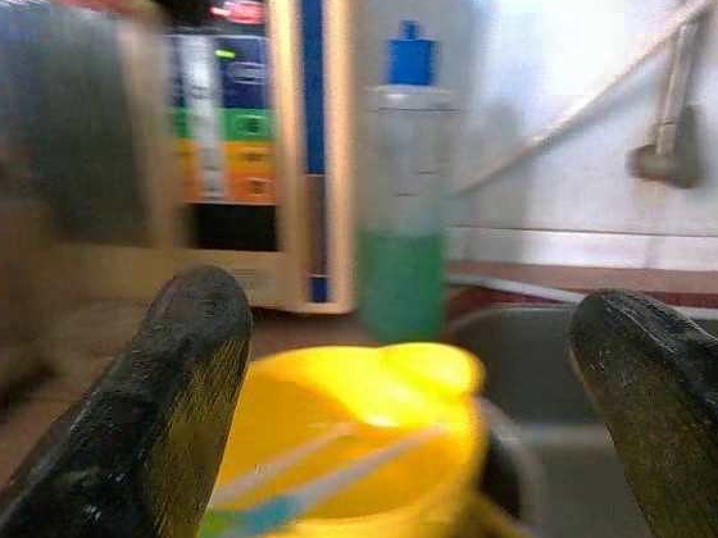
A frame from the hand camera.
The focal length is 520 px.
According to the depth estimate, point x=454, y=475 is 17.0 centimeters from the camera.
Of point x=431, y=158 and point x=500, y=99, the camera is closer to point x=431, y=158.
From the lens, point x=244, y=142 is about 33.4 centimeters away.
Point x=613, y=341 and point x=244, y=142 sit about 28.8 centimeters from each other.
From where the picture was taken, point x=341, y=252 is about 35.7 centimeters away.
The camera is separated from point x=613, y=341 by 8.7 centimeters.
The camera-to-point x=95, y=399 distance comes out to 6.4 centimeters.
